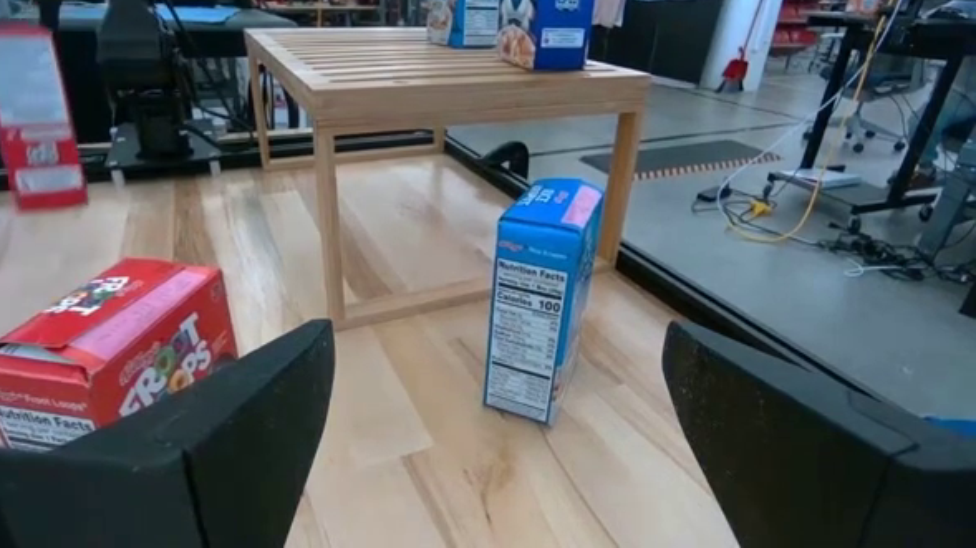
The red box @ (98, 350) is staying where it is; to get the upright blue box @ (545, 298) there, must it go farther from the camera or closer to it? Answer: Closer.
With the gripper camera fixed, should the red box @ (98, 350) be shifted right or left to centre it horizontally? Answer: Right.
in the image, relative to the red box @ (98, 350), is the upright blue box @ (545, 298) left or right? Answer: Right.
